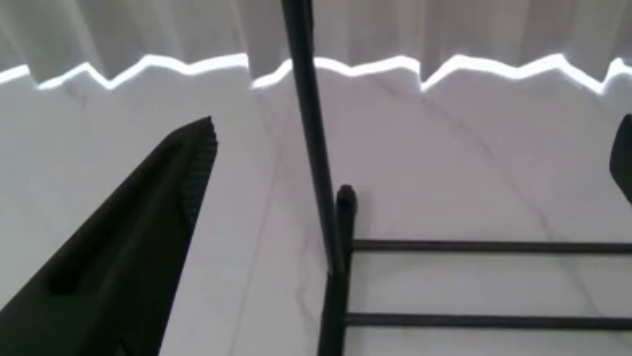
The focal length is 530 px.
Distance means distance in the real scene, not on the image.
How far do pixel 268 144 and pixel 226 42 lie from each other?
12.74 inches

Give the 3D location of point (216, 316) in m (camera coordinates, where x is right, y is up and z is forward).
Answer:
(-0.157, -0.226, 0.884)

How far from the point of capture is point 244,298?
2.959 ft

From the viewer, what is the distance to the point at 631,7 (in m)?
1.072

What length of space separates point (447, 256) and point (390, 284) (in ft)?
0.374

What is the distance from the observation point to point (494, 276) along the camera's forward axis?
0.871 meters

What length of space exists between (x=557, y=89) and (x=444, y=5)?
35.0cm

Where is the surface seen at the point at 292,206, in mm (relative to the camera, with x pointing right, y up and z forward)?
(-40, -56, 1032)

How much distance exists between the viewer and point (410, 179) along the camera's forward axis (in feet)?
3.435

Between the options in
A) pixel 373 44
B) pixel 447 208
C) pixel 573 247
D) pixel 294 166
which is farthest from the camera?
pixel 373 44

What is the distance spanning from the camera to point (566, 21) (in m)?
1.156

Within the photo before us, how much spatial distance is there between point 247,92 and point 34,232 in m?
0.545

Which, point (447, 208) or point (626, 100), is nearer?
point (447, 208)

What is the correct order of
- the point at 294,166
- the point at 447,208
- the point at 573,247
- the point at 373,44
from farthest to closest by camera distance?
the point at 373,44
the point at 294,166
the point at 447,208
the point at 573,247

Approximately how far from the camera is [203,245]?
0.989m

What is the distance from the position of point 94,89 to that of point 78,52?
10.2cm

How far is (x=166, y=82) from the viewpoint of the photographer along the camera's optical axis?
1.359m

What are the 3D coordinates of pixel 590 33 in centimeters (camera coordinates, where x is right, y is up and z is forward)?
(65.1, 34.2, 113.8)

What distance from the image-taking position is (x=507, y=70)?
124.6cm

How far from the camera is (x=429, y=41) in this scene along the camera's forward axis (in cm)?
119.9

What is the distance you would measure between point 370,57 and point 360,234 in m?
0.520

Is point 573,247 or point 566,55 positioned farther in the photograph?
point 566,55

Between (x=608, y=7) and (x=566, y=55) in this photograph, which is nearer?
(x=608, y=7)
